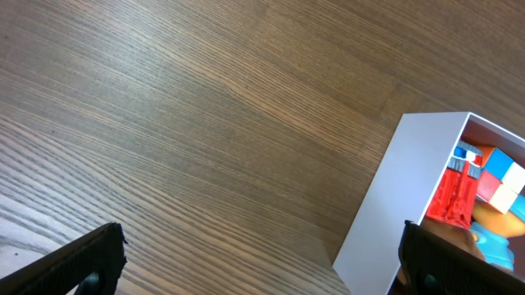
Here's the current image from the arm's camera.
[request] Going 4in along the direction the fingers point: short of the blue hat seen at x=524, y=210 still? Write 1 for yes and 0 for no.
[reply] 1
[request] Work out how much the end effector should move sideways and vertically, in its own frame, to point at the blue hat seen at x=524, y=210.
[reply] Move the gripper 26.8cm to the right and 12.5cm down.
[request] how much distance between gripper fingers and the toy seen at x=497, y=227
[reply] roughly 32.8cm
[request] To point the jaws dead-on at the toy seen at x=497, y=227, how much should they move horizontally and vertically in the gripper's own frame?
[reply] To center the toy seen at x=497, y=227 on the tool axis, the gripper moves 24.7cm to the right and 14.7cm down.
